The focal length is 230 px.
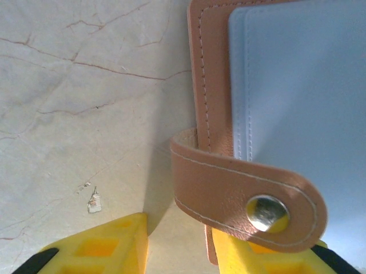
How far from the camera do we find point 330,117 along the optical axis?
73 millimetres

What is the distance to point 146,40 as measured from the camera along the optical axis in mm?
72

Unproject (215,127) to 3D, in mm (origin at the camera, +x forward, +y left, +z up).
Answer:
(75, -12, 3)

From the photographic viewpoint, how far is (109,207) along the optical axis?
8.9cm

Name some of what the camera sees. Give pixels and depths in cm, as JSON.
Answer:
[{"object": "tabletop", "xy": [69, 114], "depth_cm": 7.7}]

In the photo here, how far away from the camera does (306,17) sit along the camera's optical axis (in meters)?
0.065

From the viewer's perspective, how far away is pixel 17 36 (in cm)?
7.0

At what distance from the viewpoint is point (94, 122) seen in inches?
3.10

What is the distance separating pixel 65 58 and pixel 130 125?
30 millimetres

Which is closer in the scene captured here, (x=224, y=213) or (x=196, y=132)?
(x=224, y=213)

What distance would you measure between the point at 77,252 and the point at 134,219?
0.88 inches

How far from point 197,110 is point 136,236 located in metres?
0.046

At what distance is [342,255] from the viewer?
0.089 metres

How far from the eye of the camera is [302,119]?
73 millimetres

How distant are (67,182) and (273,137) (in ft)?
0.251

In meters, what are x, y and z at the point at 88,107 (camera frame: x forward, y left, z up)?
(0.077, 0.031, 0.010)

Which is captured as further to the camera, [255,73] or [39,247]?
[39,247]
